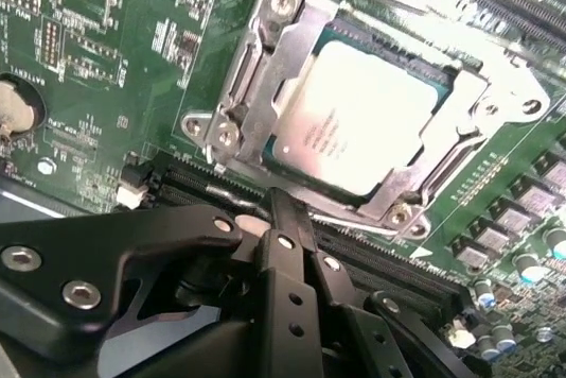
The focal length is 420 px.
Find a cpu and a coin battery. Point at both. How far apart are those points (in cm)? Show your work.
Cpu: at (360, 126), depth ≈ 13.5 cm
Coin battery: at (10, 103), depth ≈ 15.3 cm
Offset in the image plane ≈ 12.5 cm
Depth offset = 15.3 - 13.5 = 1.8 cm
Distance = sqrt(offset in the image plane^2 + depth offset^2) = sqrt(12.5^2 + 1.8^2) = 12.6 cm
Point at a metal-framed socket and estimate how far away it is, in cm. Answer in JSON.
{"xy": [232, 101], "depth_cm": 13.8}
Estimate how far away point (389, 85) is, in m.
0.125
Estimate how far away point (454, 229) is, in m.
0.163
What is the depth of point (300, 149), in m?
0.143
